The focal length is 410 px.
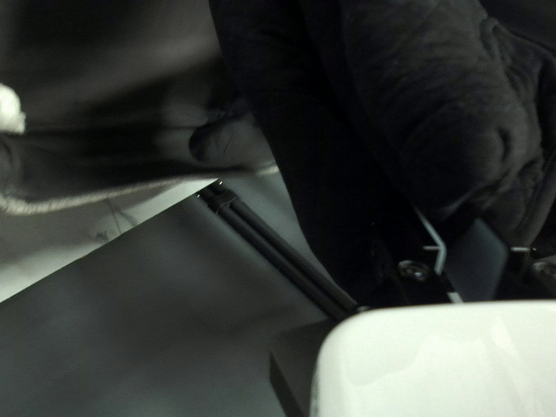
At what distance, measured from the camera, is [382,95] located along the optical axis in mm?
120

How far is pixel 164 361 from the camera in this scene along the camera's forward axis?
1.530ft

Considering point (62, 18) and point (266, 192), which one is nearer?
point (62, 18)

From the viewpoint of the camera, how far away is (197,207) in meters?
0.600

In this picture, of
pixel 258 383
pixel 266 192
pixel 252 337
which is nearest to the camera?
pixel 258 383

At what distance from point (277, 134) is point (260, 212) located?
1.543 ft

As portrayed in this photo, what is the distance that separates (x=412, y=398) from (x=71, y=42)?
0.357m

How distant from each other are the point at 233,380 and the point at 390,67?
424mm

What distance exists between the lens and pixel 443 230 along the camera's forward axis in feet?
0.436

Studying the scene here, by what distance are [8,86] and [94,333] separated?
0.297m

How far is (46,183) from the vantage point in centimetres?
28.9

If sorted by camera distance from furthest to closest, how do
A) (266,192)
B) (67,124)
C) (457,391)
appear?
(266,192)
(67,124)
(457,391)

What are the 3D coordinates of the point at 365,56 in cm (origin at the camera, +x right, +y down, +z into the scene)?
(2.6, -4.5, 12.1)

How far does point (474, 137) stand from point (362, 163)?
0.037m

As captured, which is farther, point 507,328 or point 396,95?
point 396,95

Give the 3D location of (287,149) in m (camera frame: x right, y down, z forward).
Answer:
(0.003, -0.021, 0.145)

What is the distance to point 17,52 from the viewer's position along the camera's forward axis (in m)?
0.300

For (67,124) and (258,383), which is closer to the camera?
(67,124)

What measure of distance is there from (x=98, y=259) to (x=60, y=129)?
0.695ft

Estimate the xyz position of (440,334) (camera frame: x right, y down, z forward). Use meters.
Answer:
(0.029, 0.023, 0.074)

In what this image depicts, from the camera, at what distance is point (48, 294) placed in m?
0.480

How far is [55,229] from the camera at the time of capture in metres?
0.437

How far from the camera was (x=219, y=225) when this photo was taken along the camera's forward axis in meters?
0.587
